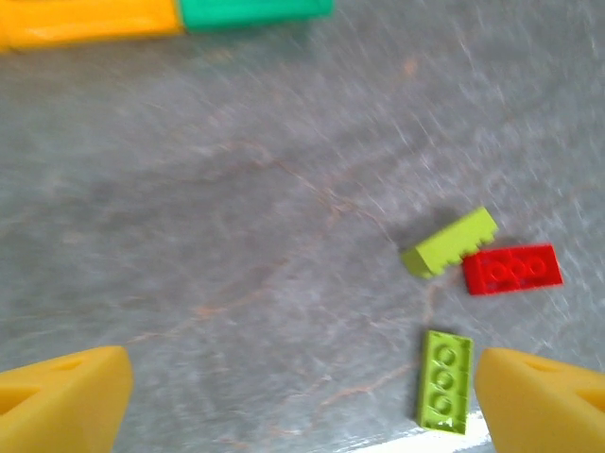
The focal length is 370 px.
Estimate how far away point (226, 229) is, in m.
0.27
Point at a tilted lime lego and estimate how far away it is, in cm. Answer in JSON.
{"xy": [450, 243], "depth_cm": 25.9}
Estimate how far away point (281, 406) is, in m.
0.25
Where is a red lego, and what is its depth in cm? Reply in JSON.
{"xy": [512, 269], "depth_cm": 27.4}
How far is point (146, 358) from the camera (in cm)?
24.7
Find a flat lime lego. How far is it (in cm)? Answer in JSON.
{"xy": [444, 380], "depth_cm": 25.8}
